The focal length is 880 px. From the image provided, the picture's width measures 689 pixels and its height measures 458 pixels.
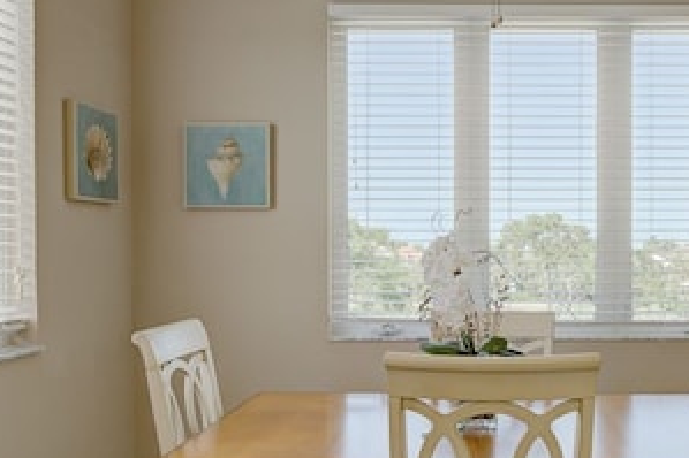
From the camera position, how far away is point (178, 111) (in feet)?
12.6

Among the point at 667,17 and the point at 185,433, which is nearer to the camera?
the point at 185,433

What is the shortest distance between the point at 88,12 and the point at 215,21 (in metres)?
0.53

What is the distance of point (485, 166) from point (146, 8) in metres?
1.54

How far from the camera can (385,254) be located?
3716 millimetres

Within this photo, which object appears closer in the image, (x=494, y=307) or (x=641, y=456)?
(x=641, y=456)

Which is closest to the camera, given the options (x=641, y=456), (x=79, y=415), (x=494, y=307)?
(x=641, y=456)

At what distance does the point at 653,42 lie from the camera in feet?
11.7

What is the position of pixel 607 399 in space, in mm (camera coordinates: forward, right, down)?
(2690, 837, 546)

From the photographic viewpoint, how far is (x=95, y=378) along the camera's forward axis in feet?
11.4

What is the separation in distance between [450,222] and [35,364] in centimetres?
163

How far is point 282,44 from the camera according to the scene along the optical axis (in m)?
3.78

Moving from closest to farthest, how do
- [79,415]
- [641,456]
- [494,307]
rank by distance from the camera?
[641,456] < [494,307] < [79,415]

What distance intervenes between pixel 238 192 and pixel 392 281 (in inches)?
29.0

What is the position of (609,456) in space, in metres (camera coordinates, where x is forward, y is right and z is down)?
(1.95, 0.62, 0.53)

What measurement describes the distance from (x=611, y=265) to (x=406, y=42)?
4.18ft

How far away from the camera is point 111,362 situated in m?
3.62

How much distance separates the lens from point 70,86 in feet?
10.9

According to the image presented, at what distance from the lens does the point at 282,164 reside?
149 inches

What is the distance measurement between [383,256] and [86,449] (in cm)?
134

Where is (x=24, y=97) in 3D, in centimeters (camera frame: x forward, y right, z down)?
(301, -98, -41)

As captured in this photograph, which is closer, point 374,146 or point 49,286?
point 49,286

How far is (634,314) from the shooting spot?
353cm
